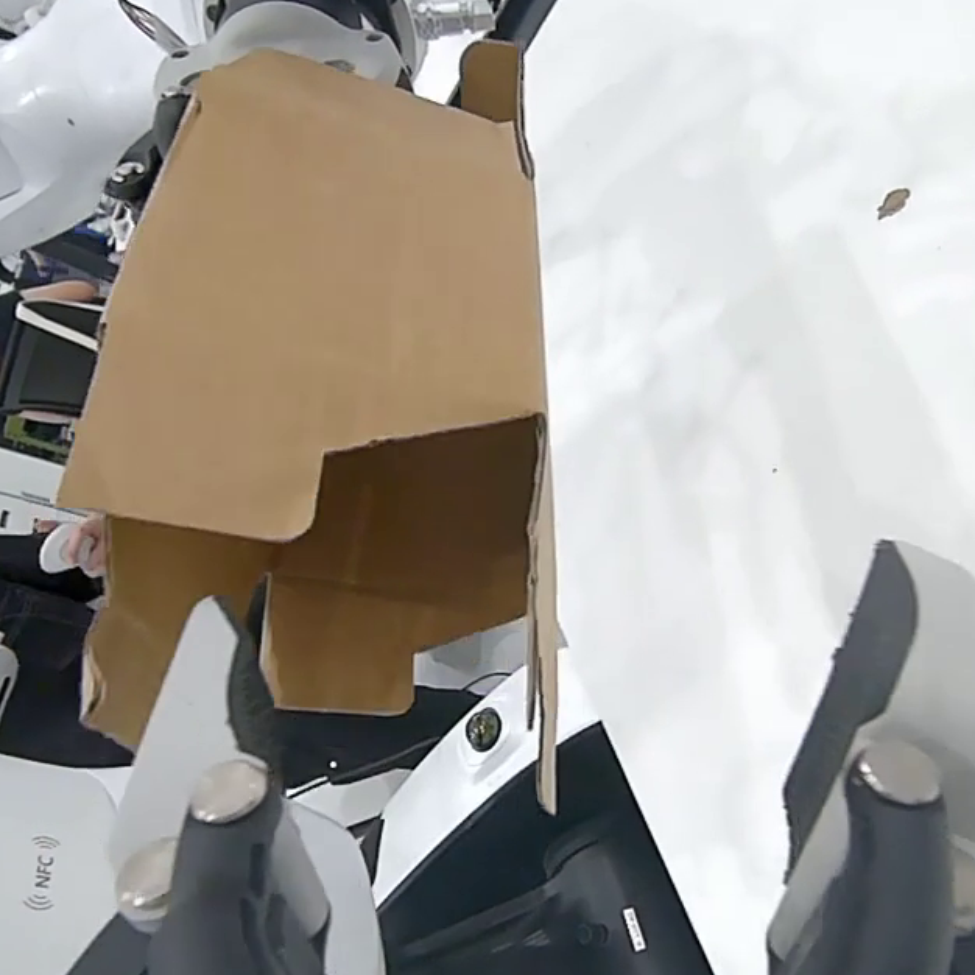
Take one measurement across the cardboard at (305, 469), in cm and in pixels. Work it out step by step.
True span ≈ 15.9 cm
Endpoints: (288, 57), (315, 707)
Apparent span = √((315 − 288)² + (707 − 57)²) = 651 px
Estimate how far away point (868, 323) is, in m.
0.301
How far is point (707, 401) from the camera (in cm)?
35.8
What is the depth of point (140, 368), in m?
0.125
